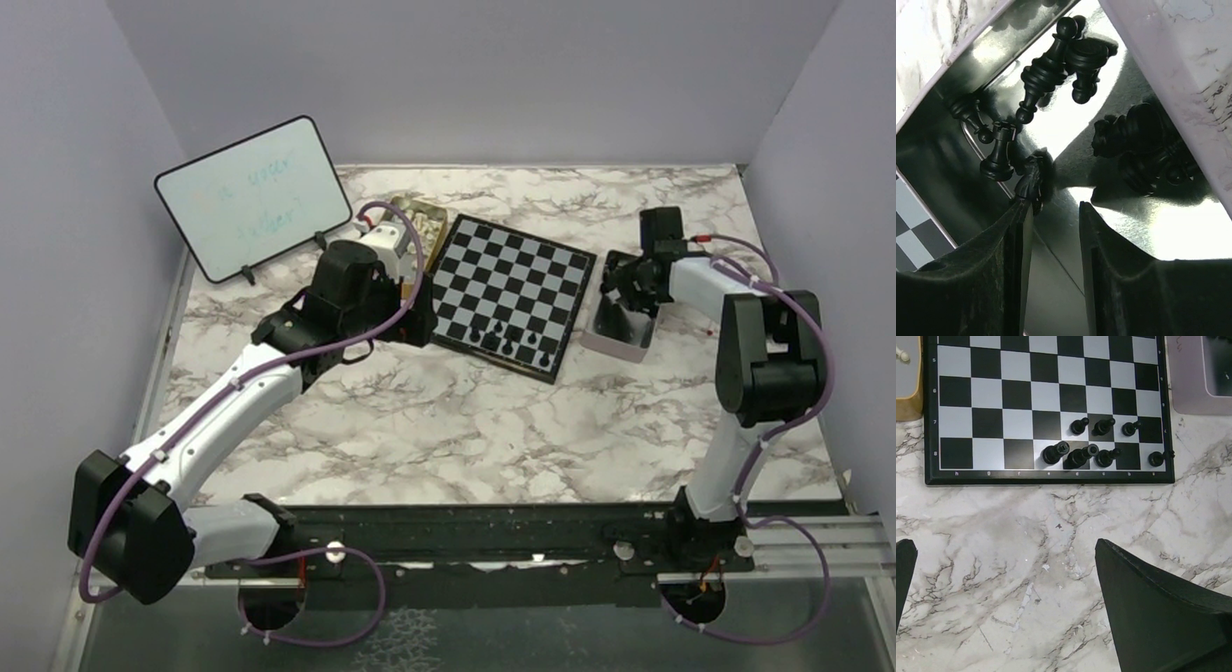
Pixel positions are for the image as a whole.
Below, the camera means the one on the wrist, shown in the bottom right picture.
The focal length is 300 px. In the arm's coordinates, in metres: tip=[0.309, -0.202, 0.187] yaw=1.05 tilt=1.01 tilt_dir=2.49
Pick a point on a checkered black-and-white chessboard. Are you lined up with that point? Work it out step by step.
Checkered black-and-white chessboard: at (999, 392)
Spot straight below the gripper: (976, 545)
Offset right in the picture ~ 0.019 m
Offset up in the picture ~ 0.157 m
Picture right, in the arm's axes = (cos(yaw), sin(yaw)) = (cos(1.05), sin(1.05)) = (0.498, 0.867)
Picture up, in the arm's axes = (-sin(yaw), cos(yaw)) = (-0.867, 0.498)
Move = offset right * picture right + offset up * picture up = 0.019 * (0.498, 0.867) + 0.157 * (-0.867, 0.498) = (-0.127, 0.095) m
Target = tip + move = (0.309, -0.202) + (-0.127, 0.095) = (0.182, -0.107) m
Distance to move = sqrt((-0.127)**2 + 0.095**2) = 0.159 m
Lined up (within 0.02 m)? 0.159 >= 0.02, so no
